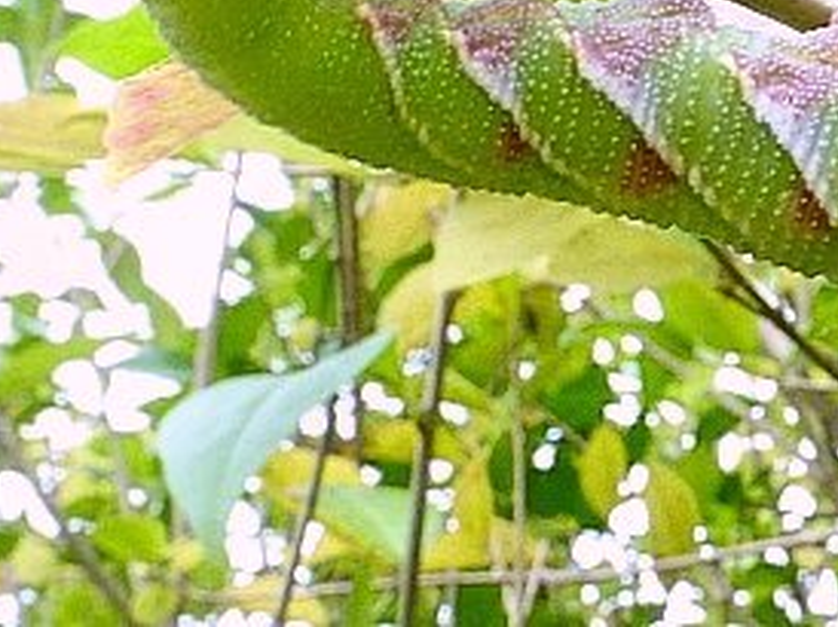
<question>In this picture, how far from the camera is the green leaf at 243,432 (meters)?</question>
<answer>That's 0.249 m.</answer>
